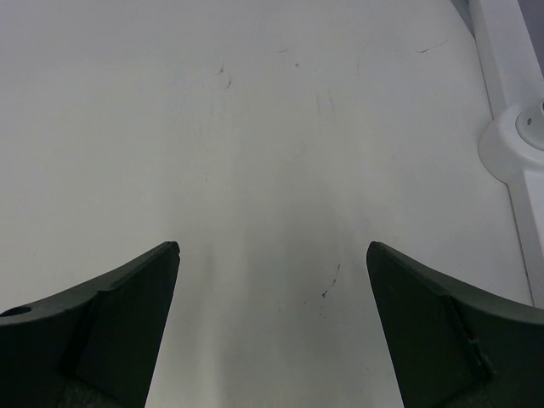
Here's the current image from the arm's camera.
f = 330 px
closer: point (x=114, y=45) or the clothes rack near (x=514, y=144)	the clothes rack near (x=514, y=144)
point (x=403, y=339) depth from viewpoint	4 inches
distance camera to point (x=201, y=281)	8 inches
point (x=219, y=194) z distance from camera	9 inches
distance from camera to point (x=87, y=331)	3 inches
point (x=448, y=162) distance from lens	9 inches
